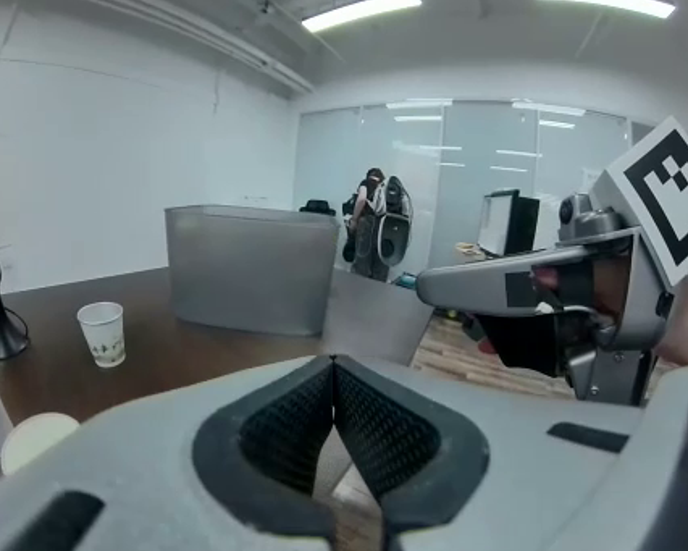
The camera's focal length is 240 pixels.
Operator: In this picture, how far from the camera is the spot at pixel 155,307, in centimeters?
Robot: 47.2
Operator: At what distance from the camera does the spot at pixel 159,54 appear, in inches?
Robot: 58.8
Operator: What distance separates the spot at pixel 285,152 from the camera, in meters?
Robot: 3.423
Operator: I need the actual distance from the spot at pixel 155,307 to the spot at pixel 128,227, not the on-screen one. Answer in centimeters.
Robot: 235.8
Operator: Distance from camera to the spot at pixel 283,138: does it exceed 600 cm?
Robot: No
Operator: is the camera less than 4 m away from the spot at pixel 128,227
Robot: Yes
